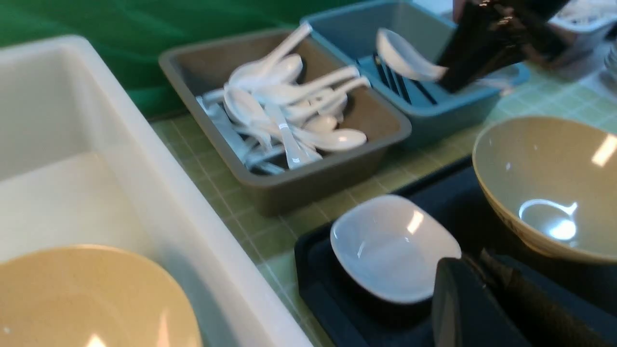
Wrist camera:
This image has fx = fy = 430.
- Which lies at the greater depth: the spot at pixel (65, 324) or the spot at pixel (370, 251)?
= spot at pixel (370, 251)
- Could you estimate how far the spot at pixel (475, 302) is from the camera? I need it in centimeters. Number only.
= 9.1
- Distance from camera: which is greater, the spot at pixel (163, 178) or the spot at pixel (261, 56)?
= spot at pixel (261, 56)
